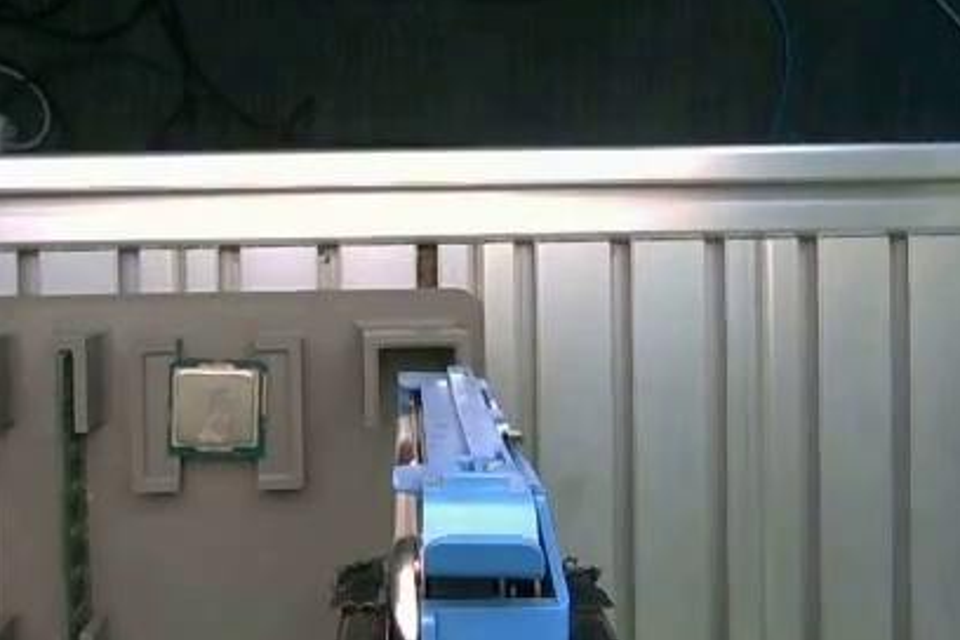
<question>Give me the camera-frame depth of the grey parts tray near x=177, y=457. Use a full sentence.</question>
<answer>In this image, the depth of the grey parts tray near x=177, y=457 is roughly 35.6 cm.</answer>
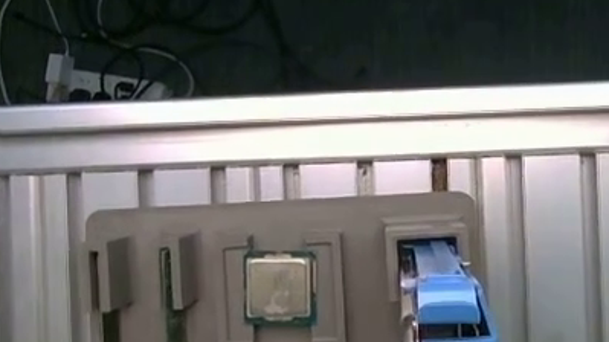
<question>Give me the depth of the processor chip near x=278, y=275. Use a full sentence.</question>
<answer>In this image, the depth of the processor chip near x=278, y=275 is roughly 30.3 cm.</answer>
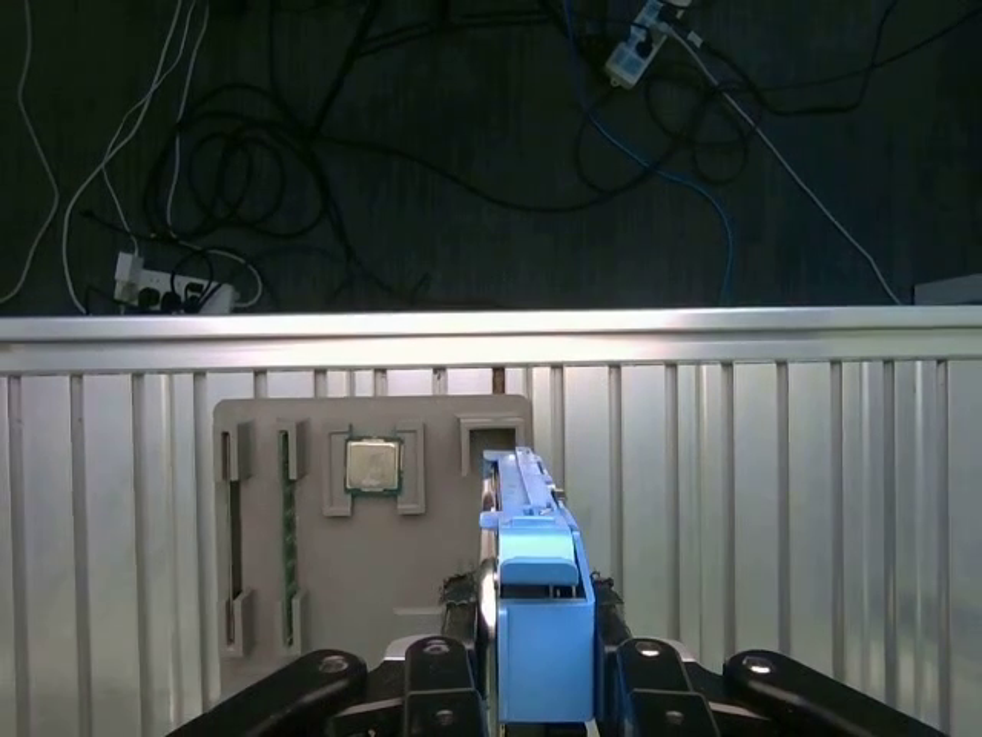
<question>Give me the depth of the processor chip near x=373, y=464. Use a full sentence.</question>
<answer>In this image, the depth of the processor chip near x=373, y=464 is roughly 38.6 cm.</answer>
